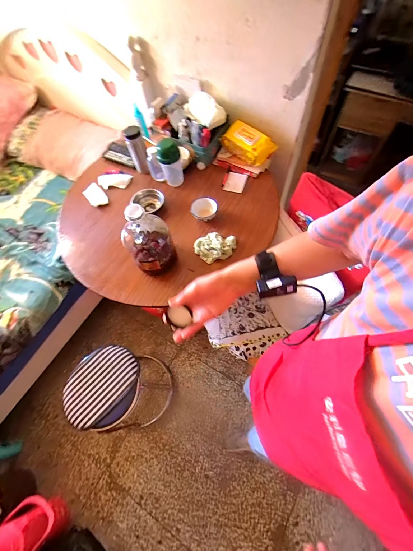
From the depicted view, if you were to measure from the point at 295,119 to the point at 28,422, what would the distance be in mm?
1950

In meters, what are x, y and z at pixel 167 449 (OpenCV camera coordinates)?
(-0.199, 0.893, 1.298)

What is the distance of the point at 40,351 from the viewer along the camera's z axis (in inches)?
56.12

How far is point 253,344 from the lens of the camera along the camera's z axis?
105.6 cm

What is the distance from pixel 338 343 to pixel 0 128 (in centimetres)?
198.9

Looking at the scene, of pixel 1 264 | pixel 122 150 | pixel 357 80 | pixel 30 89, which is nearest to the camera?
pixel 122 150

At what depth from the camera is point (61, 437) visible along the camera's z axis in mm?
1353

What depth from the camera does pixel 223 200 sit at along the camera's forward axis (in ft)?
3.338

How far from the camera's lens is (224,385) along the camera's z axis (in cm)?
140.1

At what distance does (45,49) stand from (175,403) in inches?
75.34

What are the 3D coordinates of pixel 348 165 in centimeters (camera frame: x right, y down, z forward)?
(127.1, -98.5, 225.8)

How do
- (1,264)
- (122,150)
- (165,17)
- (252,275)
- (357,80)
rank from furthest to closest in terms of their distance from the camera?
(357,80) > (1,264) > (122,150) > (165,17) > (252,275)

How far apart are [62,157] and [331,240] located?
1617 mm

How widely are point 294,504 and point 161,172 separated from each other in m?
1.595

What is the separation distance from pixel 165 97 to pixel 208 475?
1.805 meters

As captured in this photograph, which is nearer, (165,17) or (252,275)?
(252,275)

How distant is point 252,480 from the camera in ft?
3.958

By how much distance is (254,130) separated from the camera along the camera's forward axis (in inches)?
40.83

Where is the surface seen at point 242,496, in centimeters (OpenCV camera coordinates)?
(17.1, 103.7, 118.2)

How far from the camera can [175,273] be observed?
2.830 ft

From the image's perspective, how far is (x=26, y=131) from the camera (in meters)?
1.489

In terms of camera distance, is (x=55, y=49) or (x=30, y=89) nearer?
(x=55, y=49)

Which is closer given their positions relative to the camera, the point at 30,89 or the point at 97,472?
the point at 97,472
